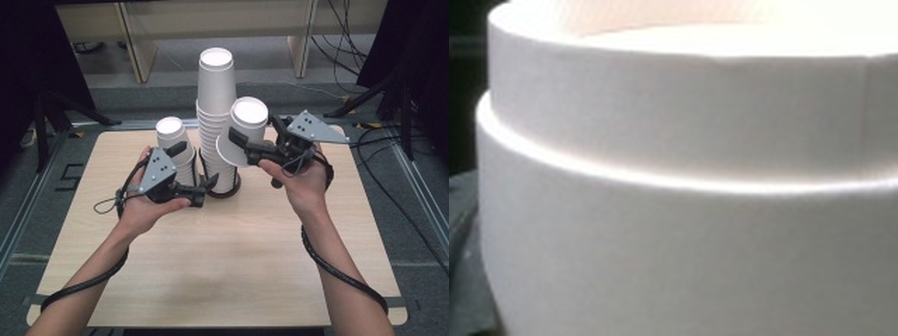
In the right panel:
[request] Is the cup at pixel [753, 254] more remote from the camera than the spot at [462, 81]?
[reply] No.
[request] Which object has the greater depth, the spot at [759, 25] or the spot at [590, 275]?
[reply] The spot at [759, 25].
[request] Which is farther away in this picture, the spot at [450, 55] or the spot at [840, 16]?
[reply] The spot at [450, 55].
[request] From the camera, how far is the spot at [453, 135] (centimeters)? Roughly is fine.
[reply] Approx. 126 cm.
